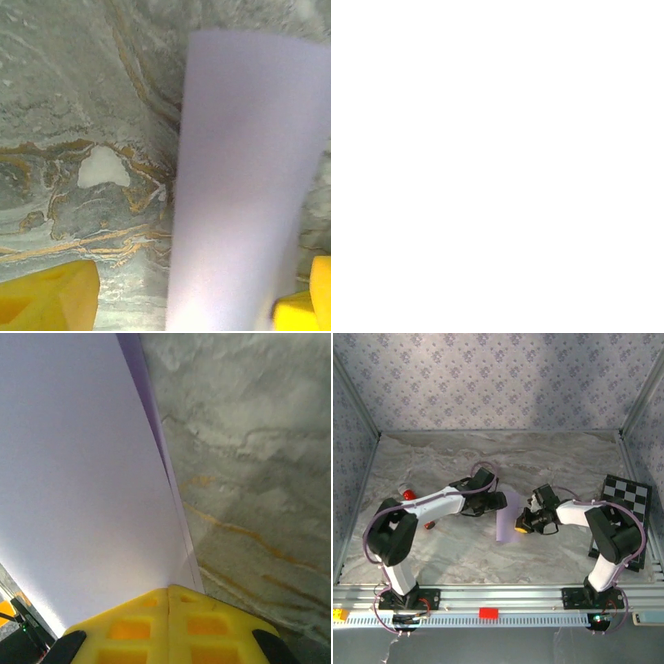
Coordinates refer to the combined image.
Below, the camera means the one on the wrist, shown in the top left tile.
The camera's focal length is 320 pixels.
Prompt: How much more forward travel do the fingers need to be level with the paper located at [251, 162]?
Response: 73 mm

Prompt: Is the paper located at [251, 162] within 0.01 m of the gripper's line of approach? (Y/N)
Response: N

